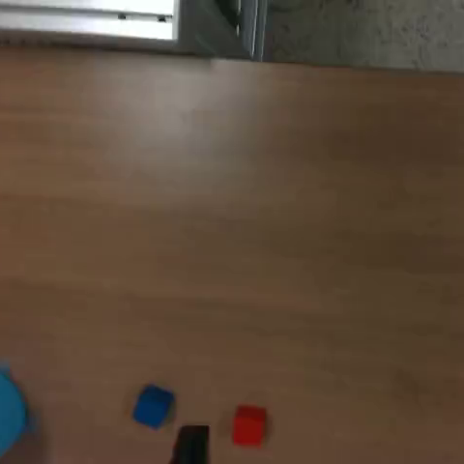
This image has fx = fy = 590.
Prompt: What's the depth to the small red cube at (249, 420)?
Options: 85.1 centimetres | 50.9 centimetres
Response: 50.9 centimetres

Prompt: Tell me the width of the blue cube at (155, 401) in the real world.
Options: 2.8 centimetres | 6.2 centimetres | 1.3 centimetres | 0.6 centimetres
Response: 2.8 centimetres

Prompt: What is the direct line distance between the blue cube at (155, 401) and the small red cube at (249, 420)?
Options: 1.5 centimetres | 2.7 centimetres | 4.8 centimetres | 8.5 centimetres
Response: 8.5 centimetres

